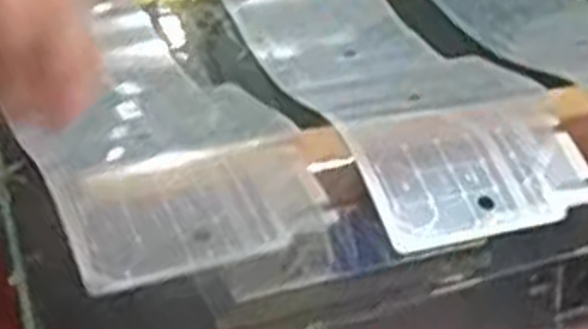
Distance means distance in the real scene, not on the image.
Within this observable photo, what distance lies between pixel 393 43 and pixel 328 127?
160 mm

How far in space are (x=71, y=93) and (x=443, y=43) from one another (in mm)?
309

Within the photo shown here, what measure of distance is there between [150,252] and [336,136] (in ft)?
0.440

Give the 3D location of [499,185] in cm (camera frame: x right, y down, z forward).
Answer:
(10.9, 1.2, 57.9)

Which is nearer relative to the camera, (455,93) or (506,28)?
(455,93)

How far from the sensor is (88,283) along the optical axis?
1.671 ft

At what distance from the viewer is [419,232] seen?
55.5 centimetres

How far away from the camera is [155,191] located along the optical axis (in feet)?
1.863

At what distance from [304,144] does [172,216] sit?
88 millimetres

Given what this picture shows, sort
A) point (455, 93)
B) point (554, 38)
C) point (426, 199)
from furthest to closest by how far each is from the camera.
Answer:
1. point (554, 38)
2. point (455, 93)
3. point (426, 199)

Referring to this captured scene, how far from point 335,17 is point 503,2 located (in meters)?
0.125

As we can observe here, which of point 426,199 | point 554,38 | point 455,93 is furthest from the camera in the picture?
point 554,38

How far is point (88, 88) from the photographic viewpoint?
1.761 feet

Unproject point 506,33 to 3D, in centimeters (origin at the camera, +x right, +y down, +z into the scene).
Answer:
(14.9, -9.2, 76.4)

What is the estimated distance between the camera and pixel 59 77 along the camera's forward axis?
52.2 cm

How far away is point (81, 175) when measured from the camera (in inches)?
22.77

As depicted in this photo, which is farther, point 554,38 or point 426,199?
point 554,38

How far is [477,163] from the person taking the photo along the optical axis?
1.925ft

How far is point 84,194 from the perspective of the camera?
0.563 metres

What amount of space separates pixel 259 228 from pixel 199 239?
32mm

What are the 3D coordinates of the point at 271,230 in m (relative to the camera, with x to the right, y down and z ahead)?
(-0.011, 0.032, 0.551)

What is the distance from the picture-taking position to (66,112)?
54.9 cm

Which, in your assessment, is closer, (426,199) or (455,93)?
(426,199)
